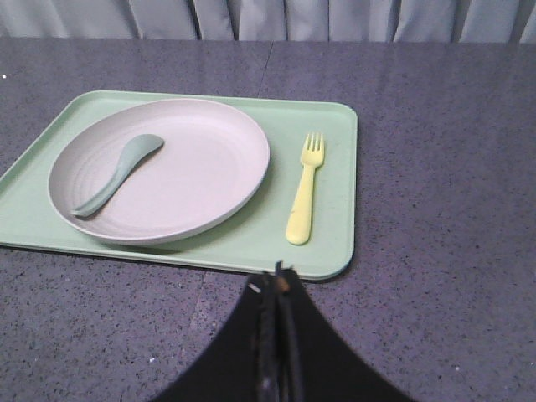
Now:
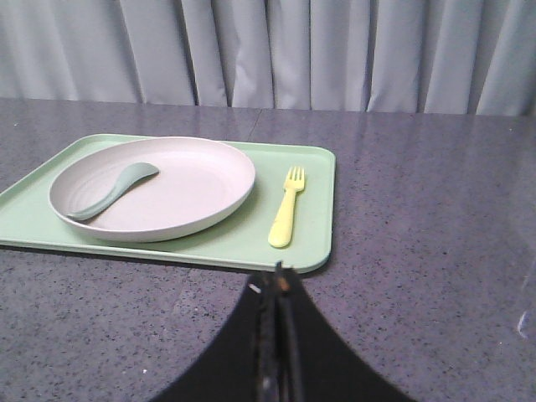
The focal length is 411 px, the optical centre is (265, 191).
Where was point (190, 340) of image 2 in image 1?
hidden
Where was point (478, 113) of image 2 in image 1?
[523, 41]
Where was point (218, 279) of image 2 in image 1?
[234, 285]
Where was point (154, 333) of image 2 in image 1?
[173, 354]
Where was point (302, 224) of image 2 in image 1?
[322, 211]
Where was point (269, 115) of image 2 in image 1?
[281, 52]
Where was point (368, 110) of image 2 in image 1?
[396, 39]
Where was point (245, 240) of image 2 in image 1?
[261, 234]
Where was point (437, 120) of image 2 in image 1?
[474, 53]
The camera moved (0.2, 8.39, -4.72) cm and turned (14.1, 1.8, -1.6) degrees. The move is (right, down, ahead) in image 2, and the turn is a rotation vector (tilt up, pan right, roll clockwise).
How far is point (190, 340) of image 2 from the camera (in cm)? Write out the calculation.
Match in image 1: hidden, so can't triangulate
Depth ~ 30.9 cm
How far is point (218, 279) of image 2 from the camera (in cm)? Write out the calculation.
Match in image 1: (234, 285)
Lens distortion: small
With the camera's turn undone = (234, 285) rotated by (-14.1, -1.8, 1.6) degrees = (213, 400)
Shift in y = 400 - 279 = 121 px
Pixels from centre = 400 - 191 = 209 px
Depth = (focal length * move down - pixels from centre * move ahead) / shift = (411 * 8.39 - 209 * (-4.72)) / 121 = (3448.29 - (-986.48)) / 121 = 4434.77 / 121 = 36.7 cm
